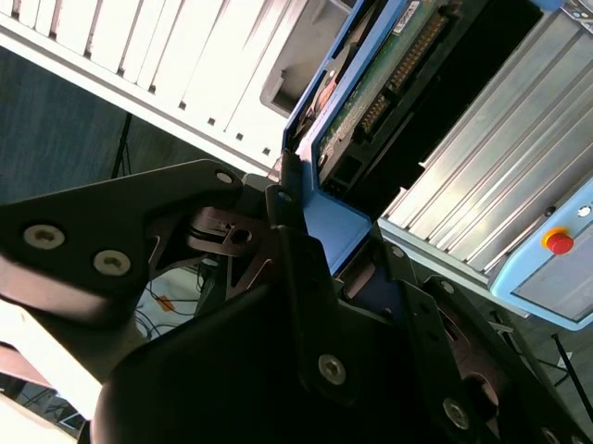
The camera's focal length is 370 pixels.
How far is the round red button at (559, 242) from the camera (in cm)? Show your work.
Actual span ≈ 2.8 cm
Endpoints: (552, 251), (567, 235)
Apparent span = √((567 - 552)² + (251 - 235)²) = 22 px
Distance = focal length · actual span / apparent span = 370 · 2.8 / 22 = 47.1 cm
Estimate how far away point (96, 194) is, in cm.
8.2
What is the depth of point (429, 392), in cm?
7.4
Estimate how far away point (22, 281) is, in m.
0.063
